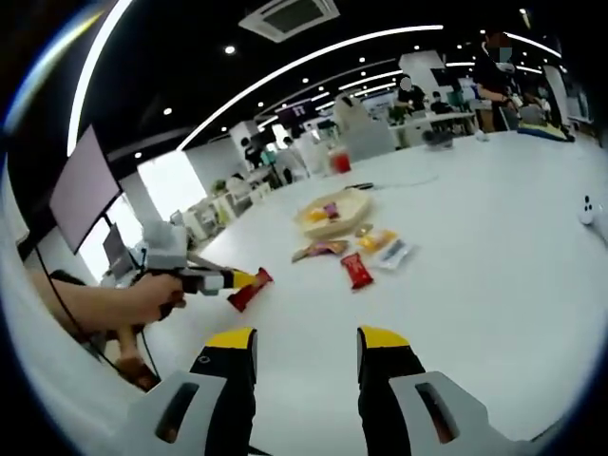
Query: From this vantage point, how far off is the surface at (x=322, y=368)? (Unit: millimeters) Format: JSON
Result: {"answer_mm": 190}
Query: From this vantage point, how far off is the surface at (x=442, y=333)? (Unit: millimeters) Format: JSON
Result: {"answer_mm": 160}
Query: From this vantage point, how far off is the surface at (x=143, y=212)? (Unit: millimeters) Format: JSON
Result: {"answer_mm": 3557}
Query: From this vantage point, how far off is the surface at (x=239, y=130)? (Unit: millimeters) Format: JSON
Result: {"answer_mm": 5085}
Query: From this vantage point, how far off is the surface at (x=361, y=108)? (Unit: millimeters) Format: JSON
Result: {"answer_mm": 2017}
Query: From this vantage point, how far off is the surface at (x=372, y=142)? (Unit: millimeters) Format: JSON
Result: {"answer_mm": 1475}
